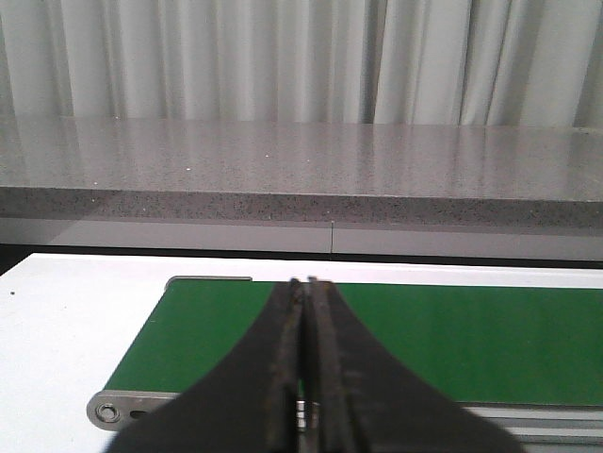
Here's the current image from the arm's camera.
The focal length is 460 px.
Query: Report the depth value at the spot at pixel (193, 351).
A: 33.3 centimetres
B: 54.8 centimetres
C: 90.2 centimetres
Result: A
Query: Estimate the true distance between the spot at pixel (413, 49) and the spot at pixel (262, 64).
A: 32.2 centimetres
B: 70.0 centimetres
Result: A
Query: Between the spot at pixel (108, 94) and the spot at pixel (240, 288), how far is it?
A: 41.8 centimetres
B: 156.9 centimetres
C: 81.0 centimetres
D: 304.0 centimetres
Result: C
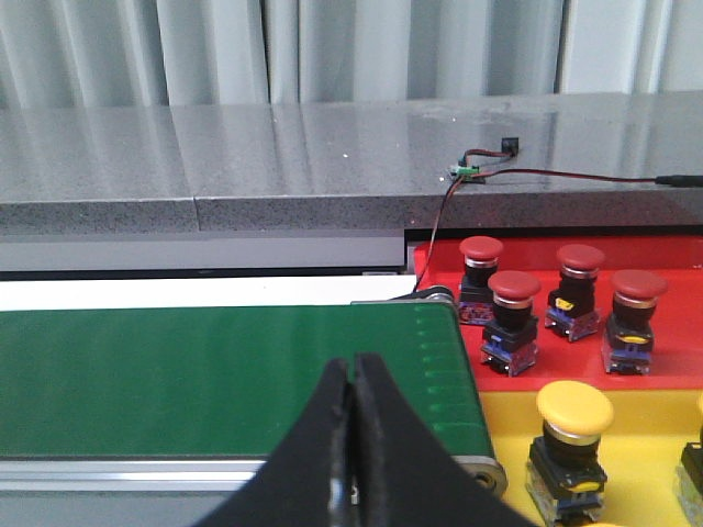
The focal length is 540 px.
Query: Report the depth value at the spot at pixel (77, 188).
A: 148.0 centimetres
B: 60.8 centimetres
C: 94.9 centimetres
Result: B
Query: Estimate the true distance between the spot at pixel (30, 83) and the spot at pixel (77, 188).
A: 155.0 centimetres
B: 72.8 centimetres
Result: B
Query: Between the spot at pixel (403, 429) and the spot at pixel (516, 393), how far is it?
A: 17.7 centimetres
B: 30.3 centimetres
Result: B
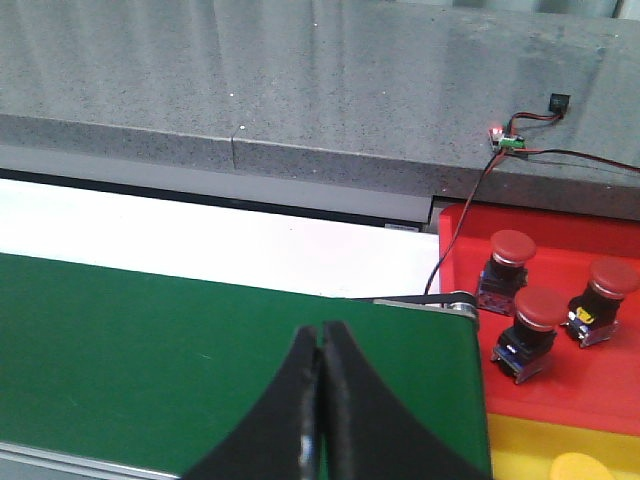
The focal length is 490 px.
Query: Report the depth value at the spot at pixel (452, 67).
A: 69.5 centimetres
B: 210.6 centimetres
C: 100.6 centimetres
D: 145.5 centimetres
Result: A
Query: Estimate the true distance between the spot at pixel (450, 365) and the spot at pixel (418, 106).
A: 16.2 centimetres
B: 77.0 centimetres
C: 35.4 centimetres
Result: C
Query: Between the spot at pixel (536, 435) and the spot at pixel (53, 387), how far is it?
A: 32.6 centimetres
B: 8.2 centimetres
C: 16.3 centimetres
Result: A
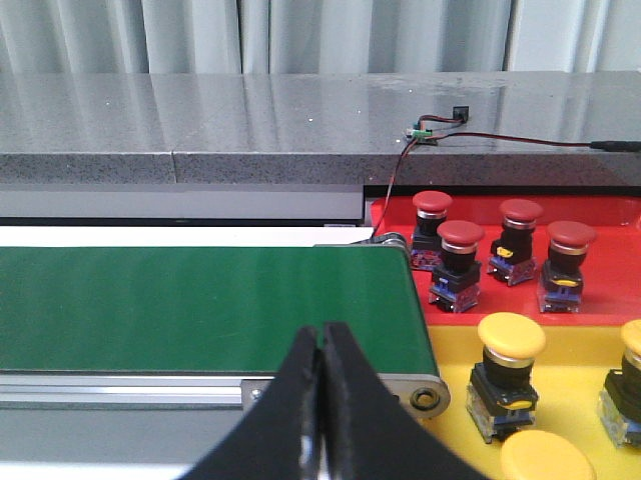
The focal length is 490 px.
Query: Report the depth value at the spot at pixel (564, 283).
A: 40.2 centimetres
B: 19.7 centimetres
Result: A
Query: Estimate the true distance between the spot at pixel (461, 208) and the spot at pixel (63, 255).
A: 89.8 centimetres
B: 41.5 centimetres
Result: B
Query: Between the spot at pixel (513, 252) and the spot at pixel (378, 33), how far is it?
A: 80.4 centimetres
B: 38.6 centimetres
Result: A
